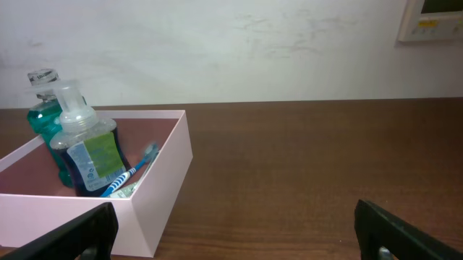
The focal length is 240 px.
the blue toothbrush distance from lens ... 13.5 inches.
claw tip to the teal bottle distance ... 12.9 inches.
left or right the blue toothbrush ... Left.
